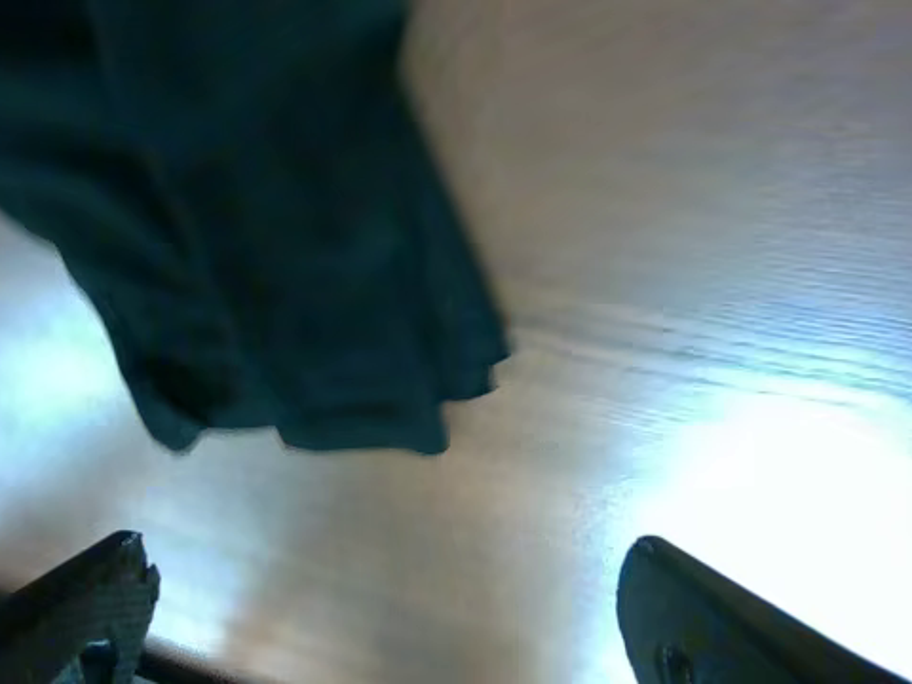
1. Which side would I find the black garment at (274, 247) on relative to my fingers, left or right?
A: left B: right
A
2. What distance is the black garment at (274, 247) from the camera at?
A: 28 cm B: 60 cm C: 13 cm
A
